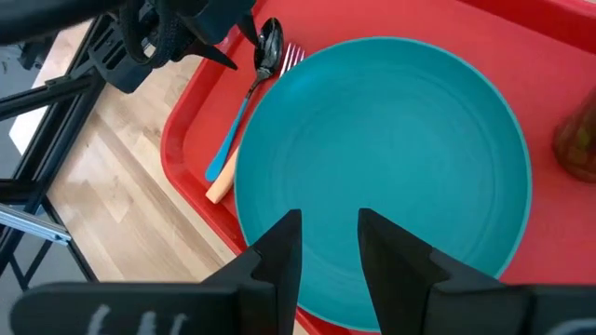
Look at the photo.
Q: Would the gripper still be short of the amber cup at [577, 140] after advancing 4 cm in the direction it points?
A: Yes.
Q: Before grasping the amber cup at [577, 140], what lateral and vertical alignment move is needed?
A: Right by 17.0 cm and up by 0.6 cm.
